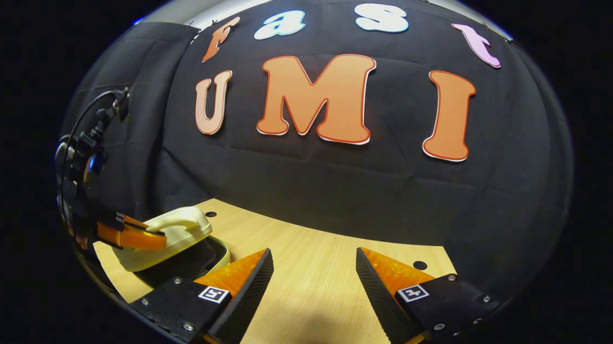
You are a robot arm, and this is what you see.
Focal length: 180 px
Operator: Out of the spot at (269, 188) and the wooden table at (310, 302), which one is the farther away?
Robot: spot at (269, 188)
Operator: Tell me how far it is between the spot at (326, 80) and the wooden table at (310, 302). (in mm) A rough figure will do.
Robot: 641
Operator: For this image, determine the depth of the spot at (284, 81). (in mm) A rough figure will do.
Robot: 472
Operator: Camera-to-spot at (268, 121) range? (in mm) A rough figure will do.
Robot: 524
Operator: What is the true 3D distance from the spot at (269, 188) to the spot at (402, 71)? (in mm) A rough figure will do.
Robot: 596
Operator: Estimate depth: the spot at (248, 126). (in mm) A rough figure will do.
Robot: 558
